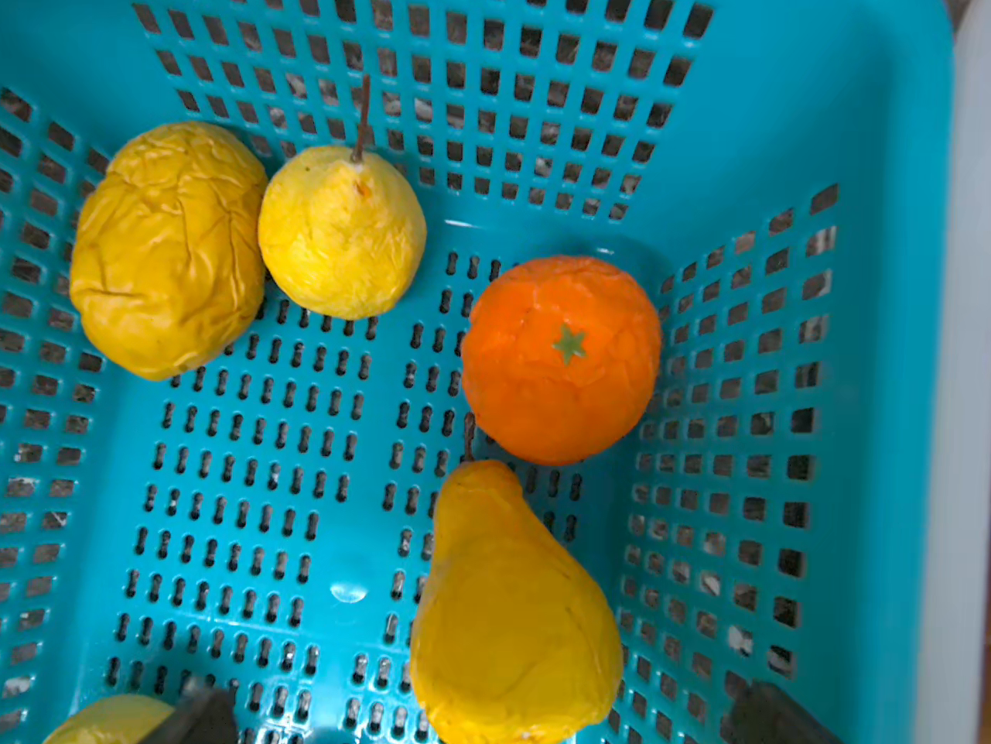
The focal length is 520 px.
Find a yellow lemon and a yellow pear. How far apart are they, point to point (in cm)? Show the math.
Yellow lemon: pixel (109, 727), depth ≈ 15.8 cm
Yellow pear: pixel (516, 646), depth ≈ 13.7 cm
Difference in the image plane ≈ 12.7 cm
Depth difference = 15.8 - 13.7 = 2.1 cm
Total distance = √(difference in the image plane² + depth difference²) = √(12.7² + 2.1²) = 12.9 cm
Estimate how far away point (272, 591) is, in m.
0.196
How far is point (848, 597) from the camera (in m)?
0.107
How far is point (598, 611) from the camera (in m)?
0.147
